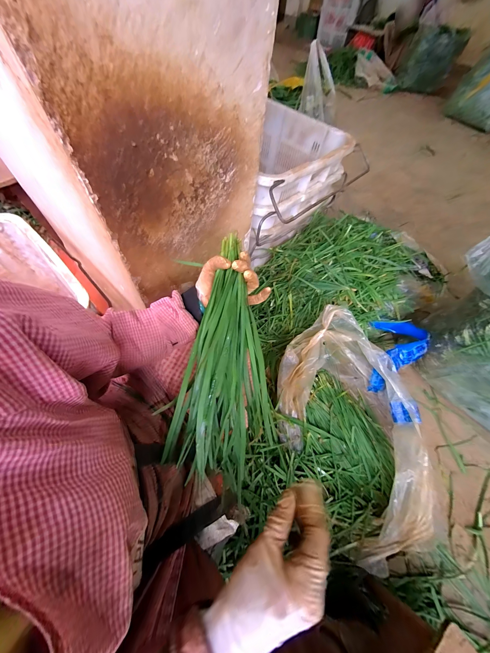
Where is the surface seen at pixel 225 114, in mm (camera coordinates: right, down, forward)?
(-33, -355, 375)

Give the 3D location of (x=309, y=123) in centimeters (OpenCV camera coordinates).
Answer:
(22.1, -69.4, 76.9)

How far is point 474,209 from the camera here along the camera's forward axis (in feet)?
4.381

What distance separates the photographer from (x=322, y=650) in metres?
0.449

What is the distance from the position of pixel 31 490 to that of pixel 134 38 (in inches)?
17.10

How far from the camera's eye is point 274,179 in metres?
0.557

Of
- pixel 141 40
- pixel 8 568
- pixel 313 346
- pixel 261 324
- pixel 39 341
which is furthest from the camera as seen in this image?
pixel 261 324

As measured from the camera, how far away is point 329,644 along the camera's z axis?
1.504 feet

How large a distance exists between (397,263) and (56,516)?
3.173 ft

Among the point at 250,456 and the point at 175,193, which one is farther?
the point at 250,456

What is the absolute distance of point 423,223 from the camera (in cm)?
128.1

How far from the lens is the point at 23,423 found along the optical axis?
0.169m

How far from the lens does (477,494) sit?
0.668m

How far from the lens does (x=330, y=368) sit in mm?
785

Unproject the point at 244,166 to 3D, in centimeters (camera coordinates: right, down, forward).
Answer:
(0.0, -34.4, 48.4)

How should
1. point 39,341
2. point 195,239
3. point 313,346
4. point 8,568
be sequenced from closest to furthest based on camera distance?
point 8,568
point 39,341
point 195,239
point 313,346

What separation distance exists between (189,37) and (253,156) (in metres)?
0.229

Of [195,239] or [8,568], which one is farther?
[195,239]

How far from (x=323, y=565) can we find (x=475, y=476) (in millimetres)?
860

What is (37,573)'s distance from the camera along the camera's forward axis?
14.8 centimetres

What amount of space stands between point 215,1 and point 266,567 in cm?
61.0

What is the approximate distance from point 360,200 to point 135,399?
1.562 m

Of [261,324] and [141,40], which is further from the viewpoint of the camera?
[261,324]
